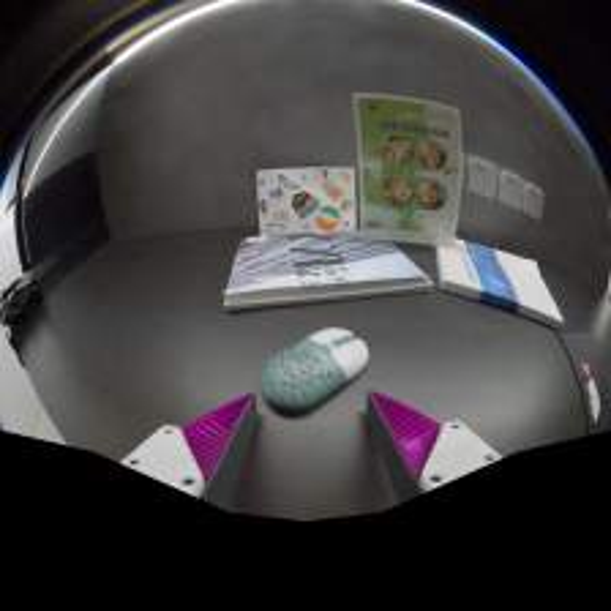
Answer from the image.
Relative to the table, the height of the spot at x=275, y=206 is 7.0 centimeters.
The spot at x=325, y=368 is 2.6 centimeters above the table.
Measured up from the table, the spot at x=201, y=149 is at 22.8 centimeters.
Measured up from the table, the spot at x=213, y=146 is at 22.6 centimeters.
